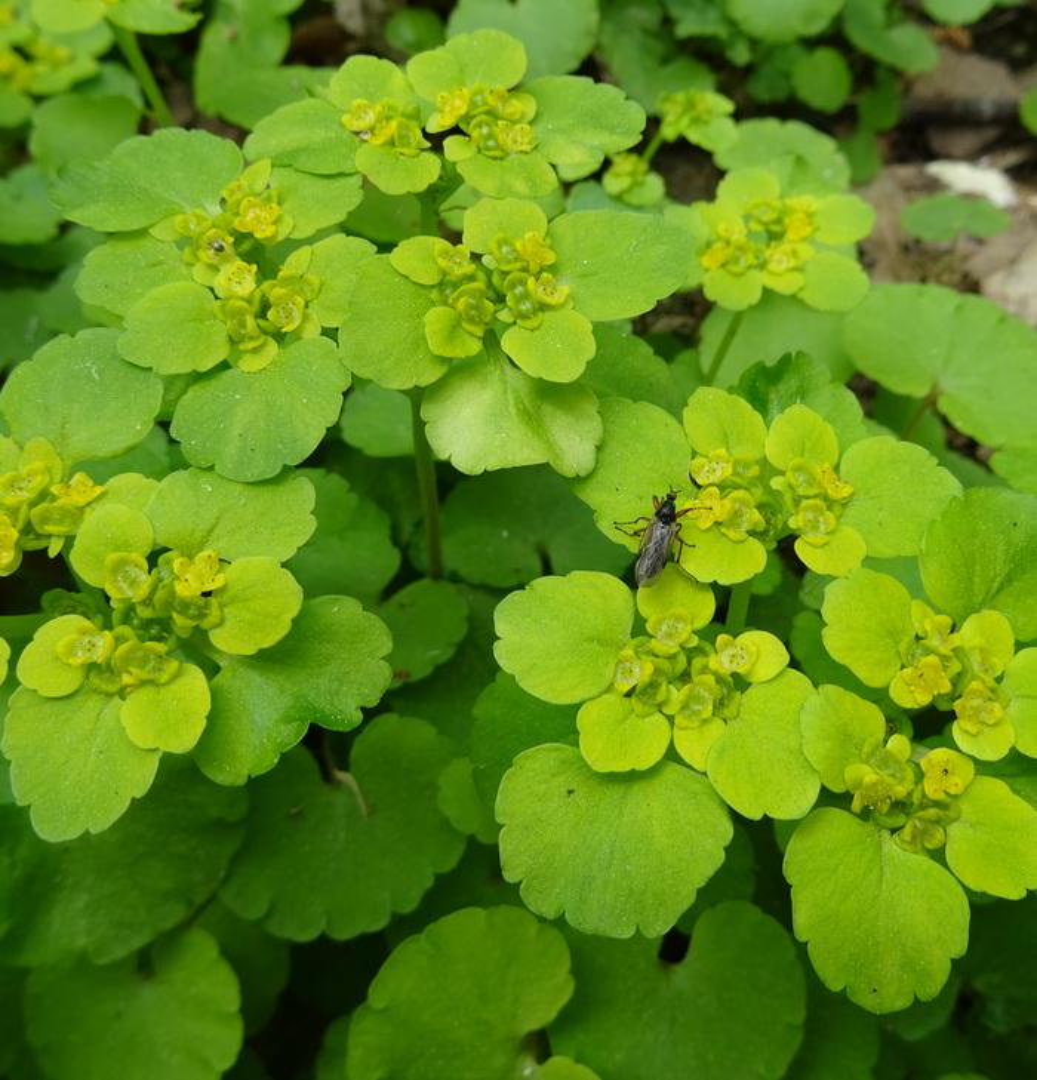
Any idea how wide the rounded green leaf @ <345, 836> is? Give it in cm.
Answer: 2.6 cm
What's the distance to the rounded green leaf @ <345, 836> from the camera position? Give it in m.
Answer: 0.124 m
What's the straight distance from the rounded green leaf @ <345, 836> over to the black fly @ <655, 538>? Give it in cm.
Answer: 4.4 cm
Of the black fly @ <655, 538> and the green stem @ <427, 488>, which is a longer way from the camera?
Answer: The green stem
